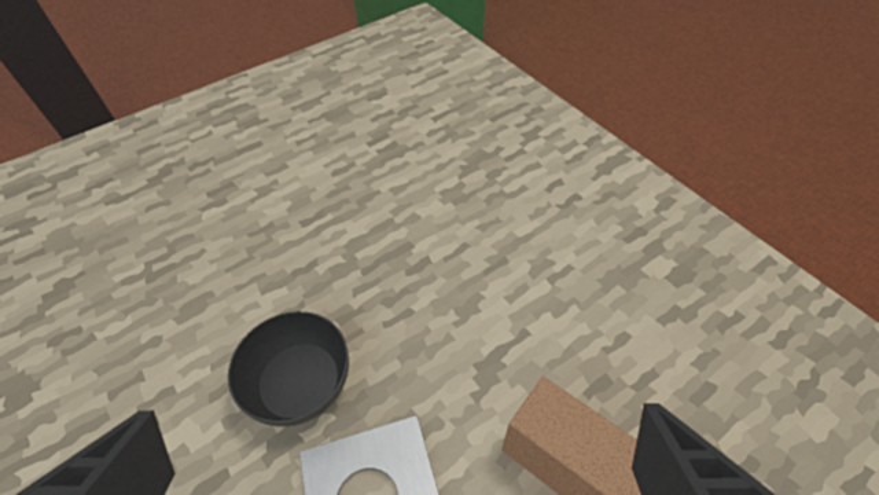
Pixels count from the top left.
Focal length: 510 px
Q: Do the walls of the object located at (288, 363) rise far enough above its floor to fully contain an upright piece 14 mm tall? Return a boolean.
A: true
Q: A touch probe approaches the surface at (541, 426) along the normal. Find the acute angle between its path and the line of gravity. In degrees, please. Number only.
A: 0
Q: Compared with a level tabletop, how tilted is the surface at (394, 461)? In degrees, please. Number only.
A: 0
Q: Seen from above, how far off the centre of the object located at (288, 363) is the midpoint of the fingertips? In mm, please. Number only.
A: 157
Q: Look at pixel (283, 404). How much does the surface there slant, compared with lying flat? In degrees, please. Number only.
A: 0
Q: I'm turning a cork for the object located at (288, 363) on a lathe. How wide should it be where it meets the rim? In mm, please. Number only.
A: 80
